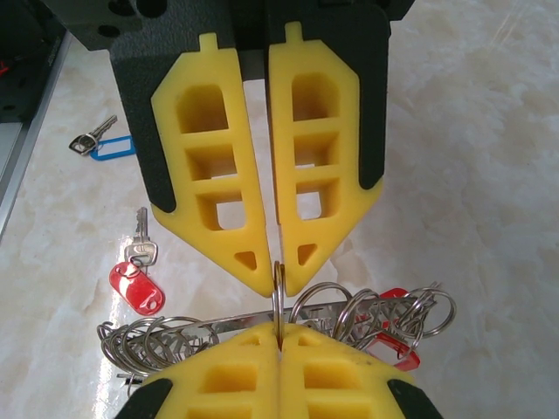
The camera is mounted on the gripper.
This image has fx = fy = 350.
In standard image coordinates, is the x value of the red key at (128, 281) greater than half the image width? No.
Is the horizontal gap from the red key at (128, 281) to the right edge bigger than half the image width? Yes.
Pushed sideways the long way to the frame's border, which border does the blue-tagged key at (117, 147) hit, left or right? Right.
